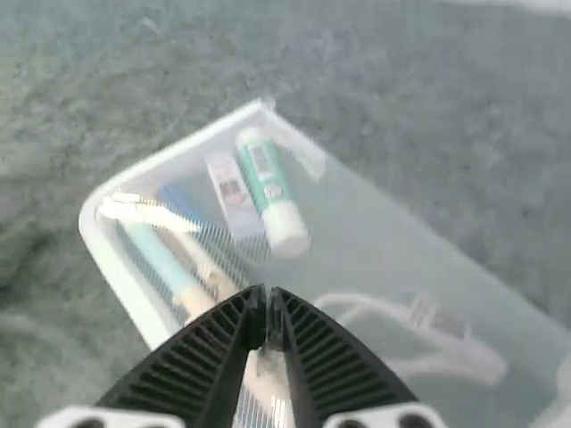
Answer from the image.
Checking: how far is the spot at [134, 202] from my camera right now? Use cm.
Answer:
23.1cm
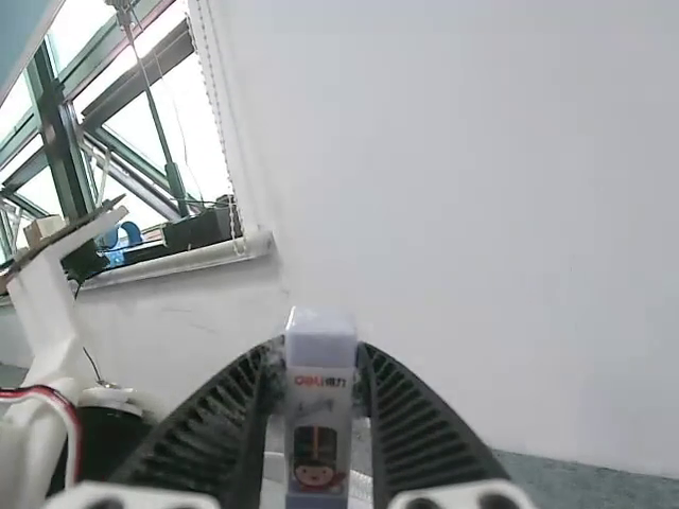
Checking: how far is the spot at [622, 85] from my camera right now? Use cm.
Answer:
35.3cm
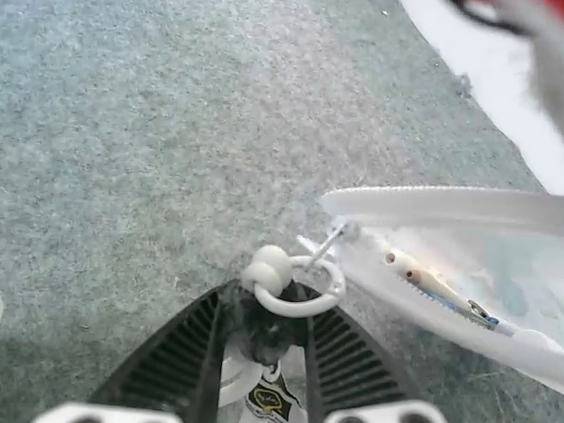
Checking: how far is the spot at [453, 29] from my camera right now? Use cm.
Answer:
48.3cm
